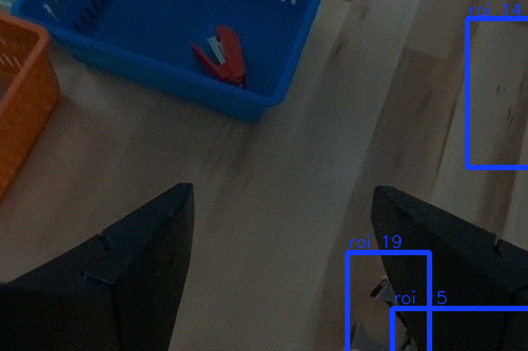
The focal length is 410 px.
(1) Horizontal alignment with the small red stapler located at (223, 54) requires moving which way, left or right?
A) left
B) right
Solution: A
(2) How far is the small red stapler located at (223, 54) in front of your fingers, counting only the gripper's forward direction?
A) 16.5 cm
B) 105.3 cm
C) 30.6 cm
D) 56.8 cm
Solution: A
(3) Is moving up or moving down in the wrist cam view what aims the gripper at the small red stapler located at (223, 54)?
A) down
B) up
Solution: B
